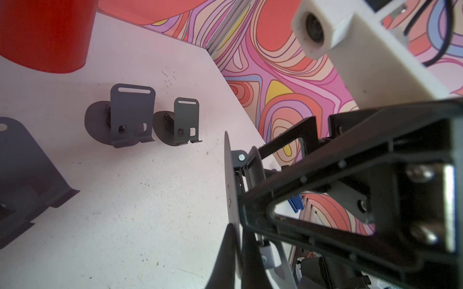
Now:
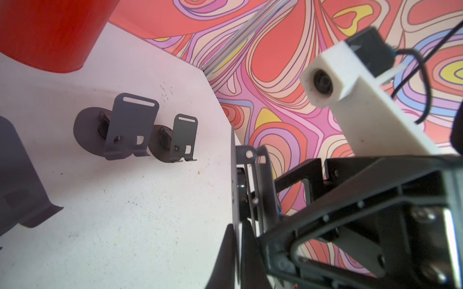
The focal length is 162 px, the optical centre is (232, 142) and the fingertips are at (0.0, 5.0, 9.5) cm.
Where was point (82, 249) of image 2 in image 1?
[105, 224]
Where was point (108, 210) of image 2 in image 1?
[123, 192]
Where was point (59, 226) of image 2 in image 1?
[83, 206]
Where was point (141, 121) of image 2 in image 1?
[140, 109]
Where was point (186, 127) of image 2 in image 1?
[187, 110]
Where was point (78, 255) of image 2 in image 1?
[103, 228]
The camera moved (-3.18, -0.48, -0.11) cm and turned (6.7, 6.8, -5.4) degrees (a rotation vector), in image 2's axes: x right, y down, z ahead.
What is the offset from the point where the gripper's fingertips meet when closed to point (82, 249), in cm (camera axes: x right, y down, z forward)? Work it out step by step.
Match in image 1: (105, 224)
Lens distortion: small
Corrected for the turn = (105, 224) rotated by (-6.7, -6.8, 5.4) degrees = (49, 245)
Parallax in x = 49 - 82 = -33 px
Pixels from centre = 49 - 232 = -183 px
Depth = (focal length * move right - pixels from centre * move ahead) / parallax = (162 * (-3.18) - (-183) * (-0.11)) / (-33) = (-515.16 - 20.13) / (-33) = -535.29 / (-33) = 16.2 cm
Right of the camera ~ -15.0 cm
Down from the camera ~ 10.1 cm
From the fingertips = (right, down, depth) - fingertips = (-15.0, 10.1, 16.2) - (0.0, 5.0, 9.5) = (-15.0, 5.1, 6.7) cm
Would closing now pinch that exact spot? no
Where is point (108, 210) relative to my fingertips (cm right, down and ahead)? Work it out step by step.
Match in image 1: (123, 192)
Lens distortion: small
Corrected for the turn = (123, 192) rotated by (-6.7, -6.8, 5.4) degrees = (81, 207)
Parallax in x = 81 - 108 = -27 px
Pixels from centre = 81 - 232 = -151 px
Depth = (focal length * move right - pixels from centre * move ahead) / parallax = (162 * (-3.18) - (-151) * (-0.11)) / (-27) = (-515.16 - 16.61) / (-27) = -531.77 / (-27) = 19.7 cm
Right of the camera ~ -15.2 cm
Down from the camera ~ 7.9 cm
From the fingertips = (right, down, depth) - fingertips = (-15.2, 7.9, 19.7) - (0.0, 5.0, 9.5) = (-15.2, 2.9, 10.2) cm
Would closing now pinch that exact spot? no
